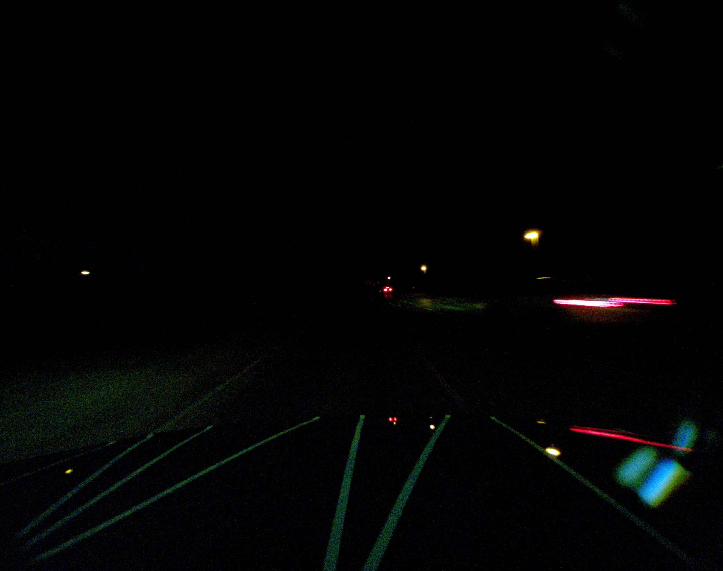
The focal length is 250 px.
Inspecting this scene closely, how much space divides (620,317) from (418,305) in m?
15.8

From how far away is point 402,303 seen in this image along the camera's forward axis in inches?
935

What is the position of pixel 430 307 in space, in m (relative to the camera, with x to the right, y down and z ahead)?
(4.91, 1.39, 18.48)

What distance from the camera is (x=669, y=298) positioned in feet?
15.9

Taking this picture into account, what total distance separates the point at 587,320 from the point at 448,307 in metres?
12.4

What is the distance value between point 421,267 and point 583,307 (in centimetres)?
4471

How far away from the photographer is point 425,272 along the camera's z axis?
40.7m

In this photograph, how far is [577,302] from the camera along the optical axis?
5.92 m

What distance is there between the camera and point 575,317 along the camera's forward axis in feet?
19.3

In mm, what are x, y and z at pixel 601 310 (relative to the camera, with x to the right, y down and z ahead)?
(5001, 457, 5313)

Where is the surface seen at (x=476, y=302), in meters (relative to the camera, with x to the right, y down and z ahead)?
(8.75, 1.13, 19.48)

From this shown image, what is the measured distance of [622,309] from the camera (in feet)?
16.2

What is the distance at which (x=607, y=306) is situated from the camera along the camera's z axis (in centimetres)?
525

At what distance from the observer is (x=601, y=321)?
5.23 meters

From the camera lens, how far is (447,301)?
76.6 feet
